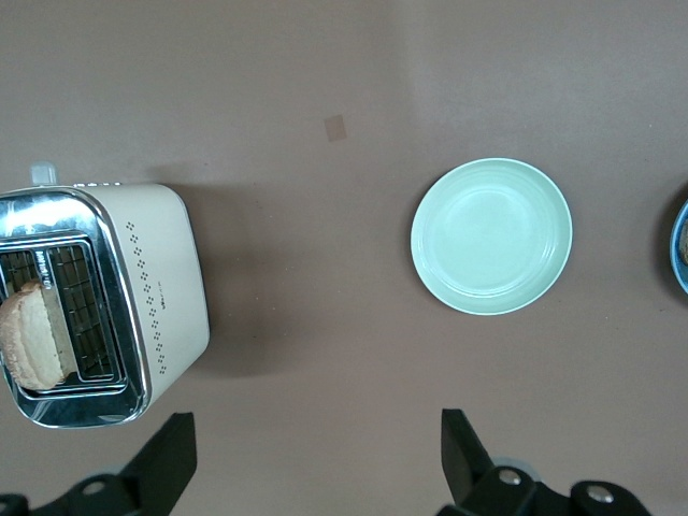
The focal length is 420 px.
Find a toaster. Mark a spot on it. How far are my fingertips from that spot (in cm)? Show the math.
Where the fingertips would meet: pixel (321, 420), depth ≈ 16.4 cm
Toaster: pixel (111, 244), depth ≈ 39.0 cm
Forward = object depth - fingertip depth = 39.0 - 16.4 = 22.6 cm
Right of the fingertips ≈ -21.2 cm
Down from the fingertips ≈ -7.9 cm
Distance = √(forward² + right² + down²) = √(22.6² + (-21.2)² + (-7.9)²) = 32.0 cm
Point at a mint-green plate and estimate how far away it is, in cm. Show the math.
Position in the image: (492, 230)
Edges: (411, 236), (571, 236)
Size in pixels = 571 - 411 = 160 px
Real size ≈ 19.9 cm
Distance = focal length · real size / size in pixels = 420 · 19.9 / 160 = 52.2 cm
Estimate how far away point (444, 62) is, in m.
0.502
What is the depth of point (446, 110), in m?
0.512
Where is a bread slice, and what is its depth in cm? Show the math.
Position in the image: (39, 359)
Edges: (20, 289), (47, 389)
Size in pixels = √((47 - 20)² + (389 - 289)²) = 104 px
Real size ≈ 9.8 cm
Distance = focal length · real size / size in pixels = 420 · 9.8 / 104 = 39.6 cm
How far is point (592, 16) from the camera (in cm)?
48.1
